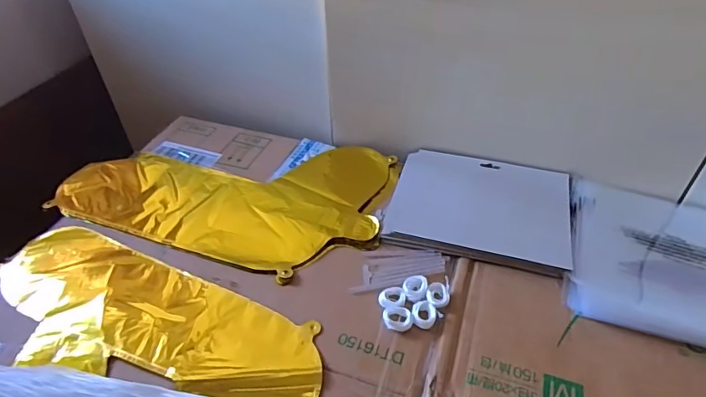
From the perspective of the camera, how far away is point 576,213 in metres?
0.559

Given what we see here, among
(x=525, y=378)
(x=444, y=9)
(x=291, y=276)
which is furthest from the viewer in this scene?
(x=444, y=9)

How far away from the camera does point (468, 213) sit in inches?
22.64

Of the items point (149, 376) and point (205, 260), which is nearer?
point (149, 376)

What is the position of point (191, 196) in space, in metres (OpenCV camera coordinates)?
(-0.208, -0.003, 0.615)

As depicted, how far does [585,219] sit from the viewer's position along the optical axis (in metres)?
0.551

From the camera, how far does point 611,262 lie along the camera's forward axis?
0.507 m

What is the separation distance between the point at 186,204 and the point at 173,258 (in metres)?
0.092

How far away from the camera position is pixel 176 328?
0.466 metres

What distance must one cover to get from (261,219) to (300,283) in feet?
0.354

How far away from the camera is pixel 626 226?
0.546 metres

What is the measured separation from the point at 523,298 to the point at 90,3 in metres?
0.823

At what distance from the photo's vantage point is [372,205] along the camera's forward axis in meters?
0.597

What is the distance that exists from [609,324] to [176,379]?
1.370ft

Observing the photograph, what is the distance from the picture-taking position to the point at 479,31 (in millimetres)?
641

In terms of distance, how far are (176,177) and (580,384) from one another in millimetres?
524

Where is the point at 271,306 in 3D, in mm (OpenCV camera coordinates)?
(-83, 111, 487)

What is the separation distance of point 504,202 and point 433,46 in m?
0.242

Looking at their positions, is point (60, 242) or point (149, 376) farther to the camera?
point (60, 242)

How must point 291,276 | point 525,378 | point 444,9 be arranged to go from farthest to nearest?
point 444,9 > point 291,276 > point 525,378

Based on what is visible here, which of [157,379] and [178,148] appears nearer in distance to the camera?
[157,379]

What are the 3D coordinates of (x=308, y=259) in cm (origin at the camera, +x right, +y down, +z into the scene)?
(-4.9, 6.7, 52.6)

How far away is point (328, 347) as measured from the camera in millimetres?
450
